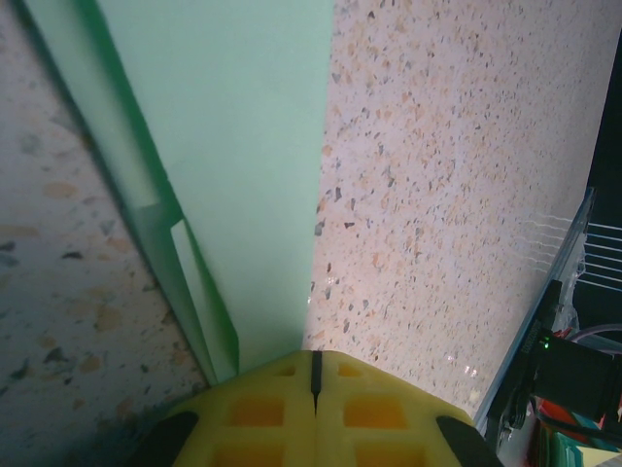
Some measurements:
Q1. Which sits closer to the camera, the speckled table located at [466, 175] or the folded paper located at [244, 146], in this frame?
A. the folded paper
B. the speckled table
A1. A

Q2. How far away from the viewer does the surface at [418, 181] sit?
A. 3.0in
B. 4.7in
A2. B

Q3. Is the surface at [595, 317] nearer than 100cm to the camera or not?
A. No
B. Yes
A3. B

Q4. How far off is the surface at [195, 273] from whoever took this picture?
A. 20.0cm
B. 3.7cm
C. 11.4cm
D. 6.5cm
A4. D

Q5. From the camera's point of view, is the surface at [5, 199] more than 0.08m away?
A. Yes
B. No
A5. B

